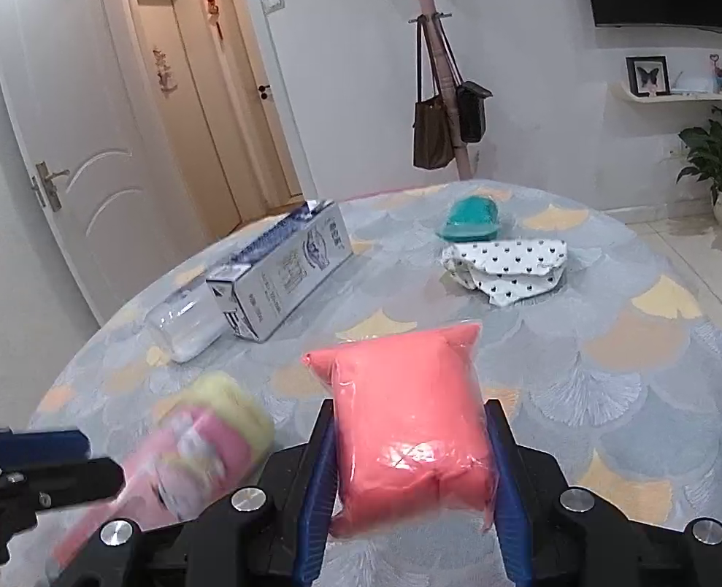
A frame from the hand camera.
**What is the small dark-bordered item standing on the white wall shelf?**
A framed butterfly picture

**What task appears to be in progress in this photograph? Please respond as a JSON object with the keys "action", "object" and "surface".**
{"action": "gripping or moving", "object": "coral-red packet", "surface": "cloth-covered table"}

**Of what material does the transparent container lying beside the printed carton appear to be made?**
It appears to be made of clear plastic.

**So how far away from us is the milk carton located at 284,271 in this picture? I need it in cm.**
about 35.4 centimeters

**Okay, the teal case located at 471,219 versus the dotted cloth located at 514,264: which one's closer to the camera?**
the dotted cloth

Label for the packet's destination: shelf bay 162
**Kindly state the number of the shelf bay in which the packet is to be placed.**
The packet is to be placed in shelf bay 162.

